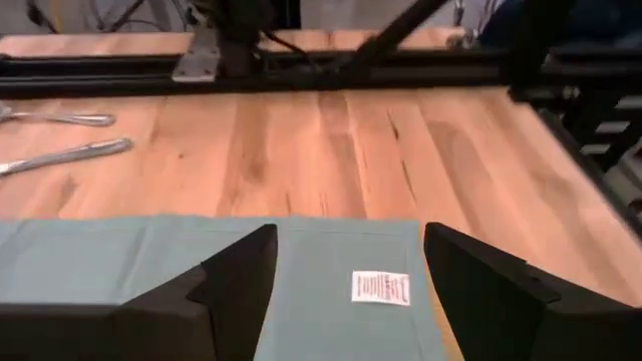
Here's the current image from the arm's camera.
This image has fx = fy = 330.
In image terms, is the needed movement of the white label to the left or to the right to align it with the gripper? Left
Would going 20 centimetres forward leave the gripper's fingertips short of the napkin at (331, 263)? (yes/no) No
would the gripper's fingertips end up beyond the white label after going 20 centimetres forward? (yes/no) Yes
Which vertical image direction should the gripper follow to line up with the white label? Down
